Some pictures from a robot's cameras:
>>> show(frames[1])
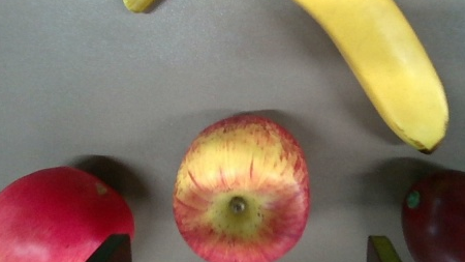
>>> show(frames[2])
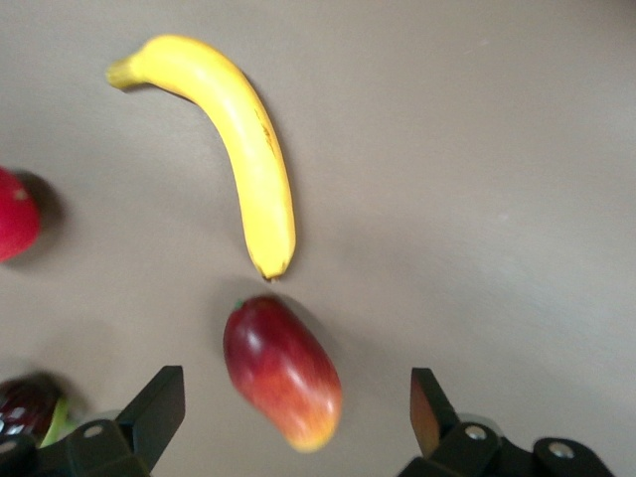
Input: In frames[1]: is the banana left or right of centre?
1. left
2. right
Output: 2. right
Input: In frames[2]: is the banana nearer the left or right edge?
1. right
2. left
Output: 2. left
